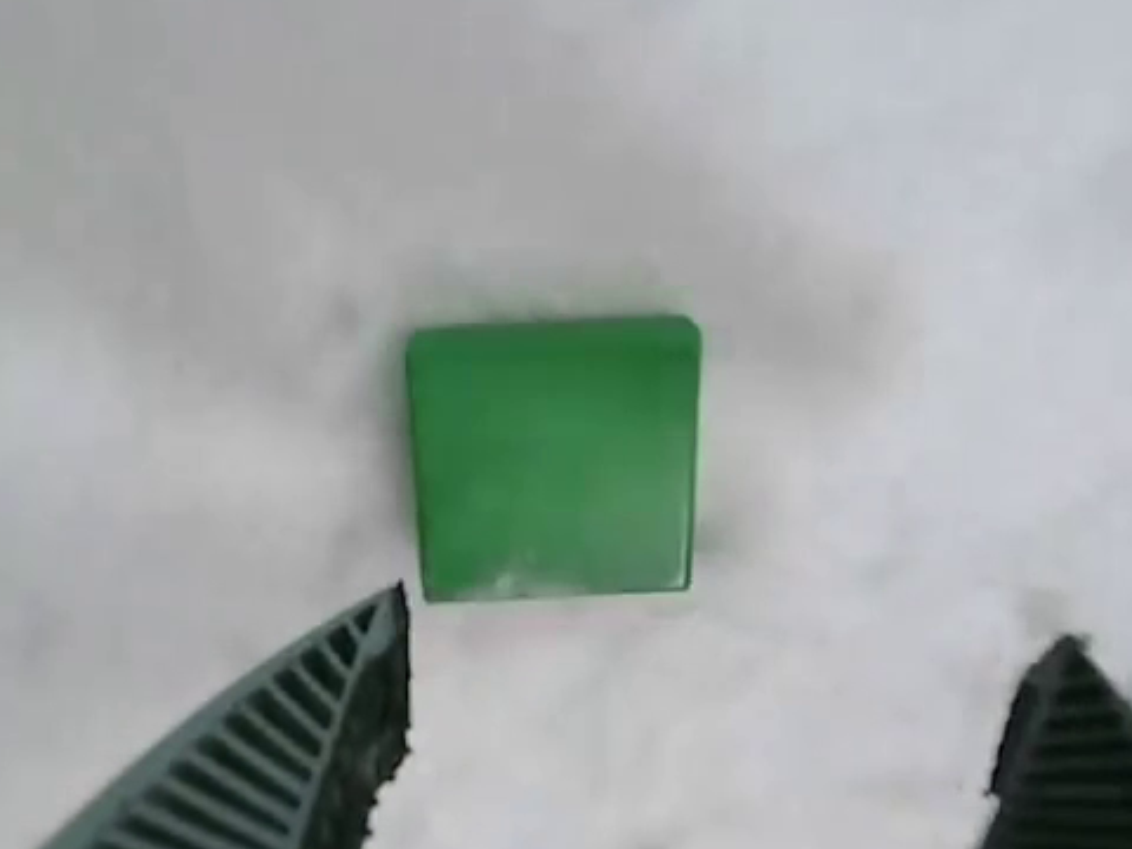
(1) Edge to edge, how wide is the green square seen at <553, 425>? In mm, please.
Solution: About 34 millimetres
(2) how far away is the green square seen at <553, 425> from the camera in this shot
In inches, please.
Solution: About 5.1 inches
